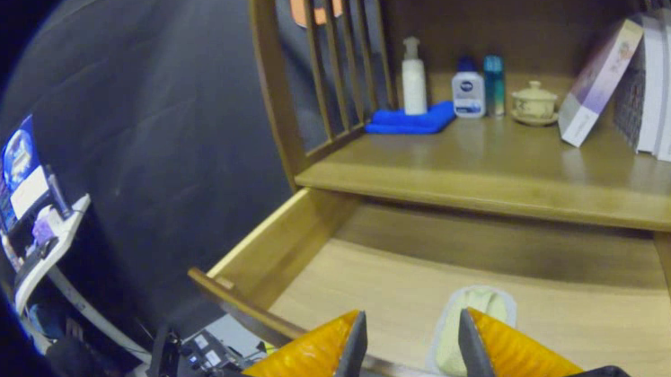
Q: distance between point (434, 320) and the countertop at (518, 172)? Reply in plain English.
~21.1 centimetres
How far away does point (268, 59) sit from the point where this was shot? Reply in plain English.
Point (268, 59) sits about 33.1 centimetres away.
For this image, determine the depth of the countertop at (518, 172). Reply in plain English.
27.6 centimetres from the camera.
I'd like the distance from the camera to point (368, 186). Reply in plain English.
Approximately 32.9 centimetres.
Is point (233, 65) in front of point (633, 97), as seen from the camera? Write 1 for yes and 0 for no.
0
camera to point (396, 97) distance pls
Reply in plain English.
I'd estimate 60.5 centimetres.
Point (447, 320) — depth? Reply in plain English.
Maybe 25.0 centimetres.
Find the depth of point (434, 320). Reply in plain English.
About 26.1 centimetres.
